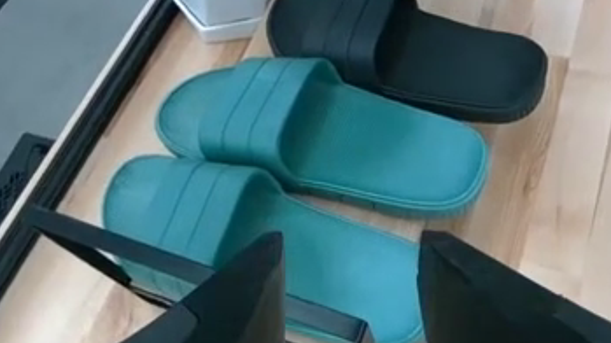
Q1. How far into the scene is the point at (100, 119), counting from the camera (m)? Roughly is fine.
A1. 0.55

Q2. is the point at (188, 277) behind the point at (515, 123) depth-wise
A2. no

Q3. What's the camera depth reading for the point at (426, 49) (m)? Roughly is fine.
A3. 0.46

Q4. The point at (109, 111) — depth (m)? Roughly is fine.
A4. 0.56

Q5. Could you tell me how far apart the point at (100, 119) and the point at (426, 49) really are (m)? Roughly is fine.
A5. 0.32

